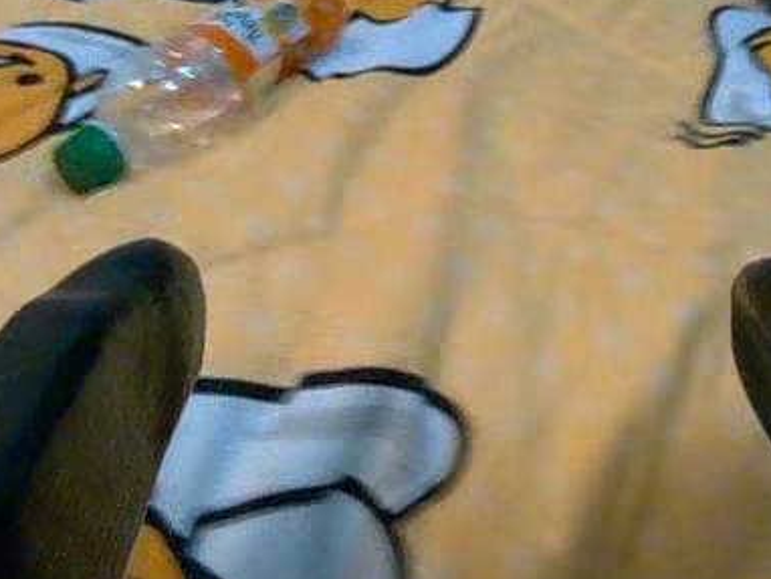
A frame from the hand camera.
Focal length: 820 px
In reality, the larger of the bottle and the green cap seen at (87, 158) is the bottle.
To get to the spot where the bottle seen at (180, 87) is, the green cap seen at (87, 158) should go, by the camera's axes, 1.1 inches to the right, 1.5 inches up and 1.7 inches forward.
